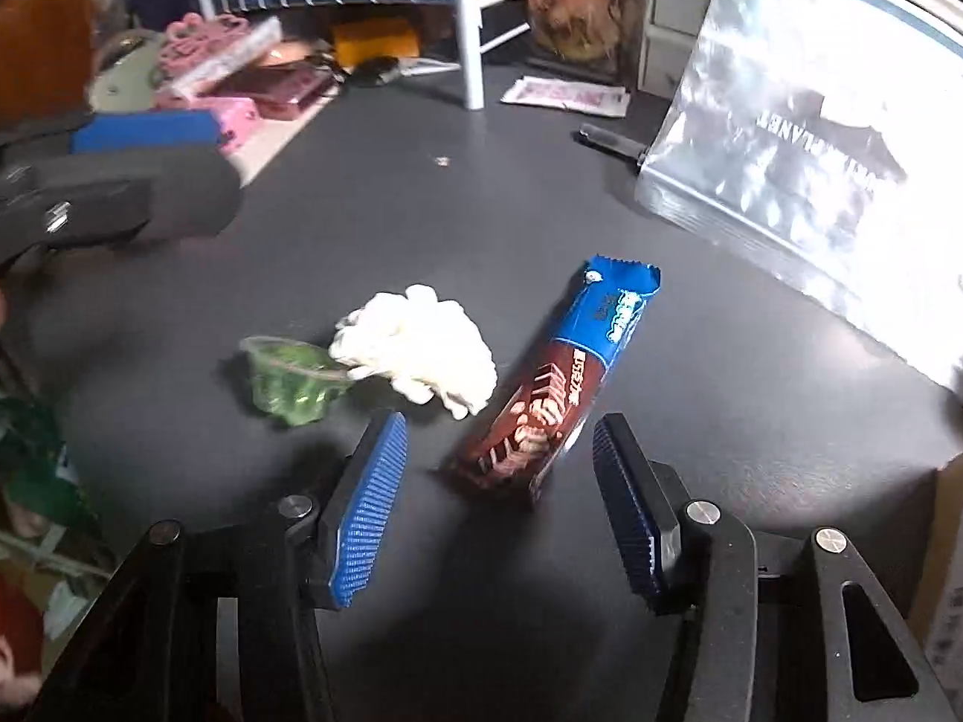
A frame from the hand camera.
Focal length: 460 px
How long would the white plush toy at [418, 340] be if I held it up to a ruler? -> 53 millimetres.
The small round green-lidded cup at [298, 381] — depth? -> 138 millimetres.
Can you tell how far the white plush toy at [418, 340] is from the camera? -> 145 millimetres.
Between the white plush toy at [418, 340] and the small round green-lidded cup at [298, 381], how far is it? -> 42 millimetres.
